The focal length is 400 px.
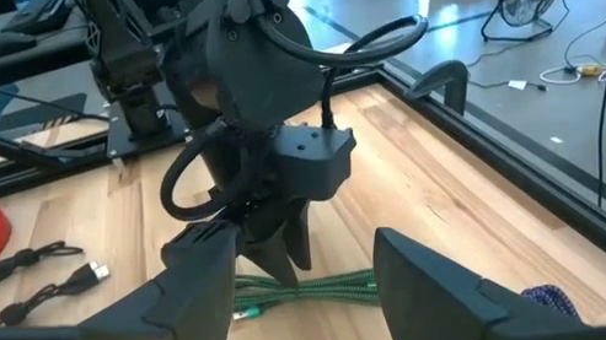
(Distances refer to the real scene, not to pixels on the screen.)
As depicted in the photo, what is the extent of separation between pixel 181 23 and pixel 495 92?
7.517 ft

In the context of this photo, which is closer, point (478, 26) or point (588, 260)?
point (588, 260)

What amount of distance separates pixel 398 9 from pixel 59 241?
3.560 m

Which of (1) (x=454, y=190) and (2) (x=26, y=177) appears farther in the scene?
(2) (x=26, y=177)

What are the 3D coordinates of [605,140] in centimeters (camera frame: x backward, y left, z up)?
(-178.6, -127.4, 12.4)

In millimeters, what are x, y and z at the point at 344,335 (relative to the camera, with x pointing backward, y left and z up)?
(-317, -33, -132)

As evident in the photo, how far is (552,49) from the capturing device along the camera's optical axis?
2.522 meters

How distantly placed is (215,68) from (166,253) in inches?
5.21

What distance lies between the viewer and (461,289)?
0.242 feet

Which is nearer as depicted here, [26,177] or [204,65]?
[204,65]

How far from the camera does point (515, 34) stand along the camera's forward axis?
275.1cm

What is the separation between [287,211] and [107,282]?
218 millimetres

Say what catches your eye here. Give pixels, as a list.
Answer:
- cable (330, 285)

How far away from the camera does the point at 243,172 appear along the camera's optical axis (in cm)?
27.7

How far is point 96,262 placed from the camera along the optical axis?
0.409m

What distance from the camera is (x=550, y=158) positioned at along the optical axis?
1743 millimetres

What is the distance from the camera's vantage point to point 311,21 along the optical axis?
3.566 meters

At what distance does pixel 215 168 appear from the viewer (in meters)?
0.288
